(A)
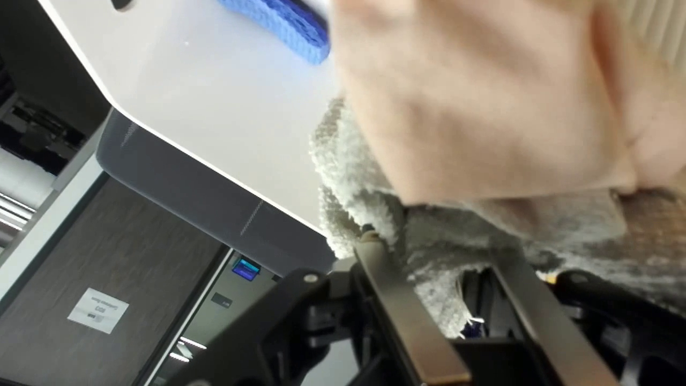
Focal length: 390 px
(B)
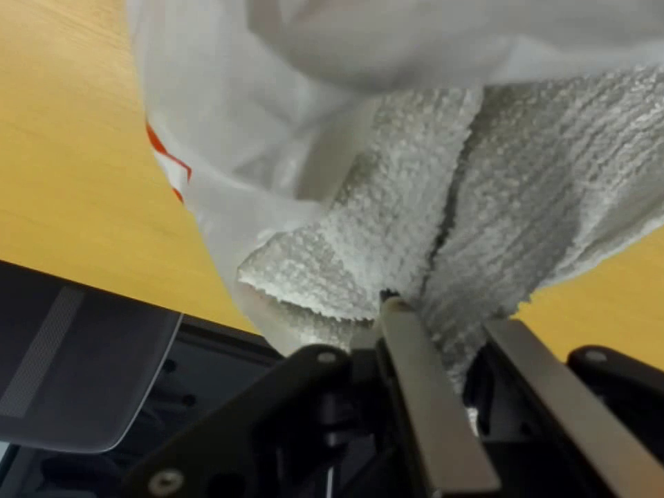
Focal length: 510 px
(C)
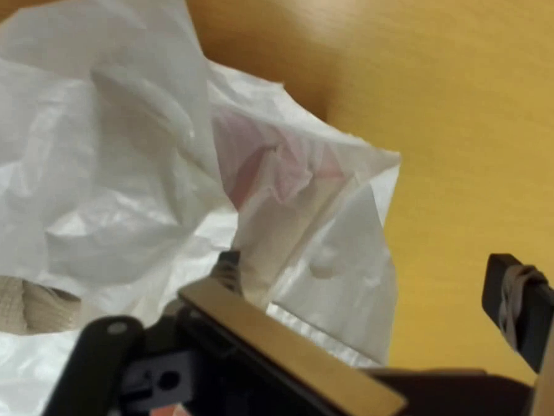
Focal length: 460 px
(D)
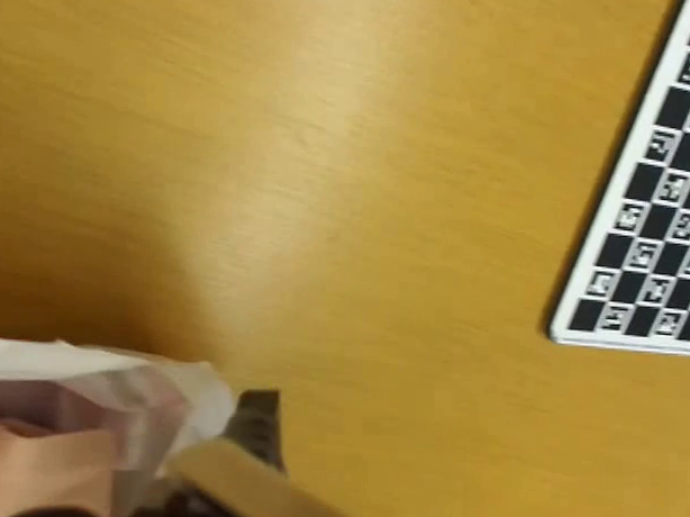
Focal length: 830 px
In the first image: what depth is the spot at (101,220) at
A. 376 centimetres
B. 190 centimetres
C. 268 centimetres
C.

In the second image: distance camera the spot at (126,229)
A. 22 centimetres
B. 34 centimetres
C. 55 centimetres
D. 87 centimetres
C.

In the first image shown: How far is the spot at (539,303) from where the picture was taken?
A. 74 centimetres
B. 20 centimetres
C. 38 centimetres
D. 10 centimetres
D.

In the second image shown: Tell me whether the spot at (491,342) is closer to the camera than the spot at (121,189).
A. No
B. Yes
B.

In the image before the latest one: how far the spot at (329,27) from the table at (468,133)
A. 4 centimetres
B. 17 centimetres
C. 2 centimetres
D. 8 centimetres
B.

